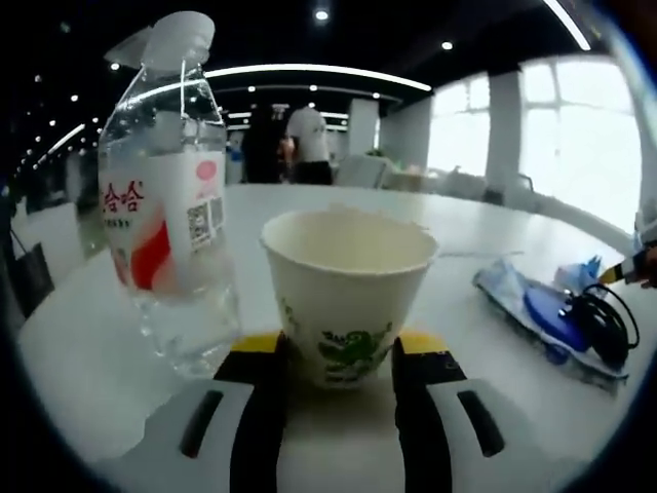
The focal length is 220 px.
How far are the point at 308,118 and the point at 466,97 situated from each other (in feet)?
9.147

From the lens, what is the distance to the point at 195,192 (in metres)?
0.061

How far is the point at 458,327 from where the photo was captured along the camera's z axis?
0.456 ft

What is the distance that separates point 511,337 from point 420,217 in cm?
36.6

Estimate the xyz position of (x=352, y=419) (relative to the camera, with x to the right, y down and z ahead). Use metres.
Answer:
(0.007, 0.084, 0.076)

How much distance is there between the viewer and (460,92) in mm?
2731

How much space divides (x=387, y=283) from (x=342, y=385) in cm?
6.0

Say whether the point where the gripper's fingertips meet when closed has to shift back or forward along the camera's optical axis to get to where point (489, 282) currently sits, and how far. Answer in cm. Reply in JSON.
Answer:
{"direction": "forward", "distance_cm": 3.7}

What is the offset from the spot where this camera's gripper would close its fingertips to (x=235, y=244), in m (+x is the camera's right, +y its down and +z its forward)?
(-0.122, -0.045, 0.123)

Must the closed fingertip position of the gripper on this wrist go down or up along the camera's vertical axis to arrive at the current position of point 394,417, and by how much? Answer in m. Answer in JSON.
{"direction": "down", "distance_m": 0.035}

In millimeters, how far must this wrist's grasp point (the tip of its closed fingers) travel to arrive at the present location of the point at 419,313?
75

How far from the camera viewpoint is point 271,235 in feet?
0.284

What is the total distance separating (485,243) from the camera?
327 mm

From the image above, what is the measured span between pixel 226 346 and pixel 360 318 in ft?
0.305

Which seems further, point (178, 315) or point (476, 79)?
point (476, 79)

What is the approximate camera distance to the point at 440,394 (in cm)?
5.4

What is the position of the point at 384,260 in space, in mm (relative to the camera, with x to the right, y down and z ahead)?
(25, 10, 112)

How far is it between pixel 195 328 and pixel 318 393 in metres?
0.067

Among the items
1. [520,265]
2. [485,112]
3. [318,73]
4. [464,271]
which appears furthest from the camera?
[318,73]

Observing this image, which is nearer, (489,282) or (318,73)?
(489,282)

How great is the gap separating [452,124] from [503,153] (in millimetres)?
1441

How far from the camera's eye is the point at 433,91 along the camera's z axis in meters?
3.461

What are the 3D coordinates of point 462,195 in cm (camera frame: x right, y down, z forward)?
(143.4, -51.3, 215.3)

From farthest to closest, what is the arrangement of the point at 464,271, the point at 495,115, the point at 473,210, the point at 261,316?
1. the point at 495,115
2. the point at 473,210
3. the point at 464,271
4. the point at 261,316

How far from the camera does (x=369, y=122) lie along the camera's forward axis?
495.2cm

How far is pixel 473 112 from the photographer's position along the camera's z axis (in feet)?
8.340

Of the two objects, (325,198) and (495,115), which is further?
(495,115)
